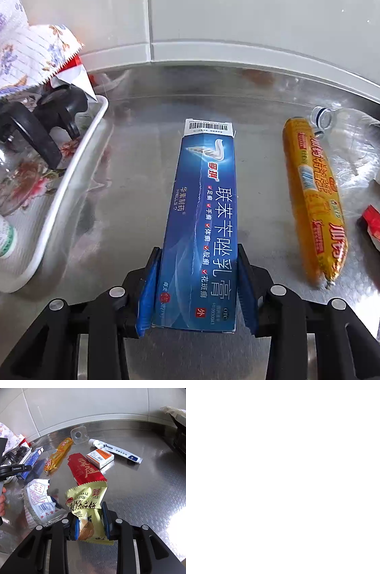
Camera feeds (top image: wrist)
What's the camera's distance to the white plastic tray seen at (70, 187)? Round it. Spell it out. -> seventeen centimetres
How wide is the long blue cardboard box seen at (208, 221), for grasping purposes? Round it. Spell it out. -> four centimetres
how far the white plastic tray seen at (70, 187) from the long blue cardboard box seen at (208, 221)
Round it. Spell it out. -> fourteen centimetres
